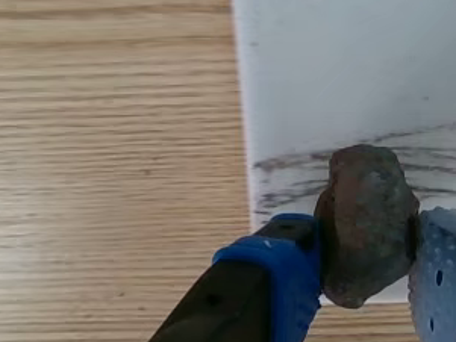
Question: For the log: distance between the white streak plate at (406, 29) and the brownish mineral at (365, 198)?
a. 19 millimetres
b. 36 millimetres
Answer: b

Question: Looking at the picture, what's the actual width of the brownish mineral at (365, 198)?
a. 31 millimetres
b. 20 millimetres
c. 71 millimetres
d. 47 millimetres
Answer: b

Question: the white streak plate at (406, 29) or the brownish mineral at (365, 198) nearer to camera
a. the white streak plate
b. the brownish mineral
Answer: a

